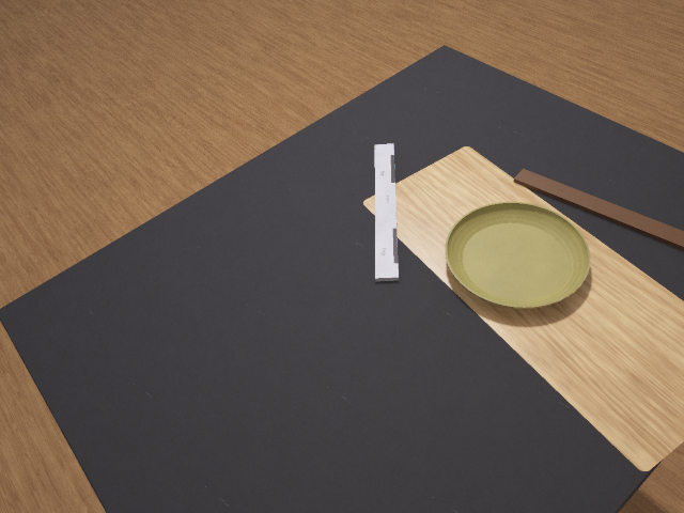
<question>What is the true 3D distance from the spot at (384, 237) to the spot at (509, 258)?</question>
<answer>about 7 inches</answer>
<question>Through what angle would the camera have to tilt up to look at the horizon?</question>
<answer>about 49°</answer>
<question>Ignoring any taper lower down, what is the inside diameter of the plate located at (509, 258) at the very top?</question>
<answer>about 7 inches</answer>
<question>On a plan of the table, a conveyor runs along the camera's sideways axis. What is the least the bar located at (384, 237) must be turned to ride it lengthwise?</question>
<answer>about 88°</answer>
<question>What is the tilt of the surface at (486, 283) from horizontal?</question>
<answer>about 0°</answer>
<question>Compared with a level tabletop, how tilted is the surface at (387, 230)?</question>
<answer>about 0°</answer>
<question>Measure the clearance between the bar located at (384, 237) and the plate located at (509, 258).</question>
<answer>about 3 inches</answer>
